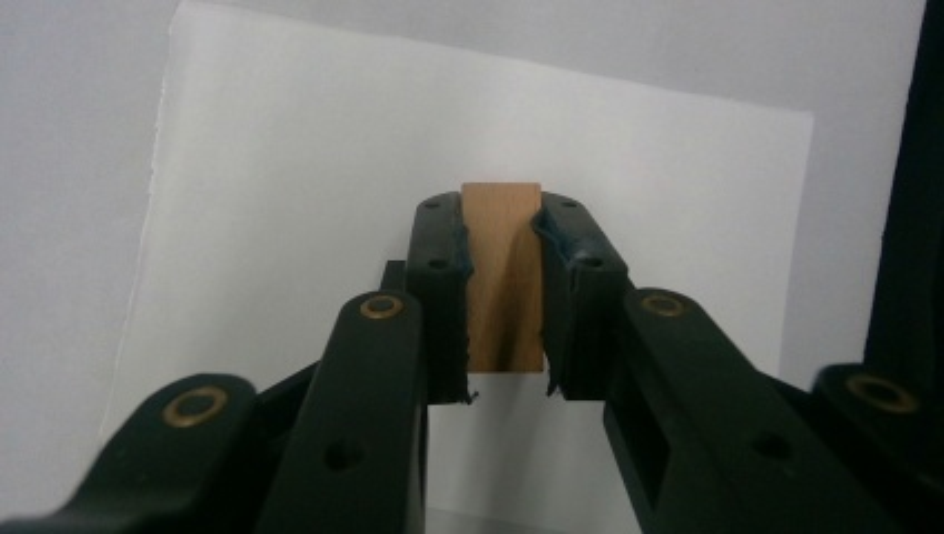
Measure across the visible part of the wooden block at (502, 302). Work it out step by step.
Physical size ≈ 4.0 cm
Edges: (502, 183), (502, 370)
Size in pixels = 370 - 183 = 187 px
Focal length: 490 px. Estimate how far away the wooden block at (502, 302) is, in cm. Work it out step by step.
Depth = focal length × physical size / size in pixels = 490 × 4.0 / 187 = 10.5 cm
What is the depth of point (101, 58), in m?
0.115
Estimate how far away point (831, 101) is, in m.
0.116
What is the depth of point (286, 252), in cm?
11.2
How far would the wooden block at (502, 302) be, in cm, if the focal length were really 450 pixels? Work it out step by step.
Depth = focal length × physical size / size in pixels = 450 × 4.0 / 187 = 9.6 cm
